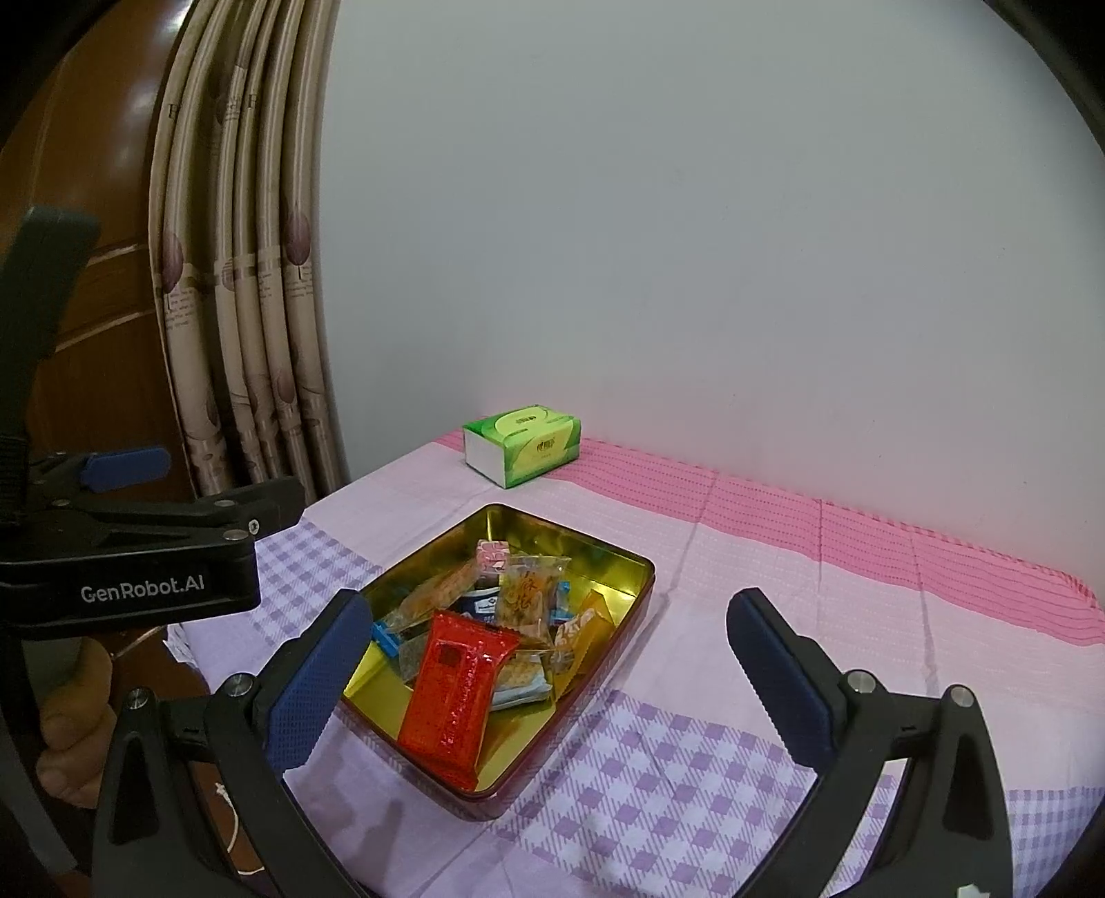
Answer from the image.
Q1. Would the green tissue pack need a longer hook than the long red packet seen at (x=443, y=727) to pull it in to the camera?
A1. Yes

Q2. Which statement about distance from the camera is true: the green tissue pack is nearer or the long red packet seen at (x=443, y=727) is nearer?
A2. The long red packet is nearer

